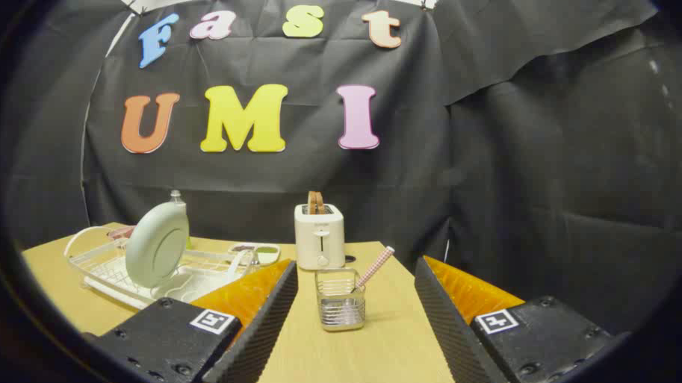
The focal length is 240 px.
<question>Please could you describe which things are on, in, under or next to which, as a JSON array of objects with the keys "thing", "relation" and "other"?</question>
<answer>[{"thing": "toaster", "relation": "on", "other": "table"}, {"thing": "dish rack", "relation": "on", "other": "table"}, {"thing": "pale green round item", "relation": "in", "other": "dish rack"}, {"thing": "striped stick", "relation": "in", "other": "wire basket"}]</answer>
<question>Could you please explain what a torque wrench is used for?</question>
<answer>A torque wrench is used to tighten bolts or nuts to a specific torque.</answer>
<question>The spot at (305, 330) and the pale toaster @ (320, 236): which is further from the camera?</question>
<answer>the pale toaster @ (320, 236)</answer>
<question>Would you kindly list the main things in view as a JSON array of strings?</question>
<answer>["table", "toaster", "dish rack", "pale green round item", "wire basket", "striped stick", "colourful letters", "dark backdrop", "gripper fingers"]</answer>
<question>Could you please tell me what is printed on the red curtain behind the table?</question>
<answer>The curtain is actually black.</answer>
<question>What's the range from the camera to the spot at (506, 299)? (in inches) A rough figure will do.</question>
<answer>3 in</answer>
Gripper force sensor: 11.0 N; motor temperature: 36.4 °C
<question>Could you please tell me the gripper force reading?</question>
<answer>11.0 N</answer>
